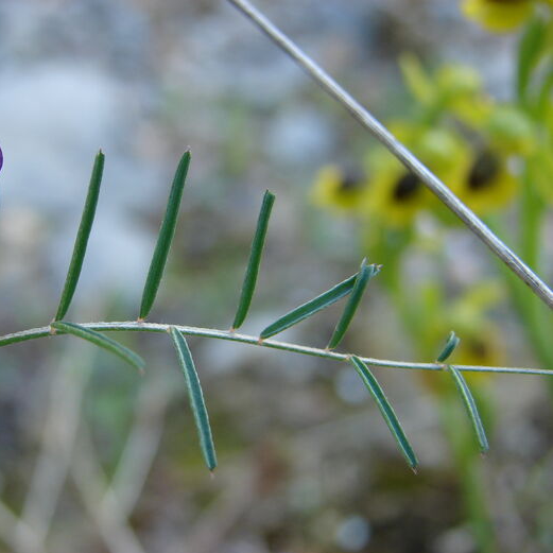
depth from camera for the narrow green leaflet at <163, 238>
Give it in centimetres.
12 centimeters
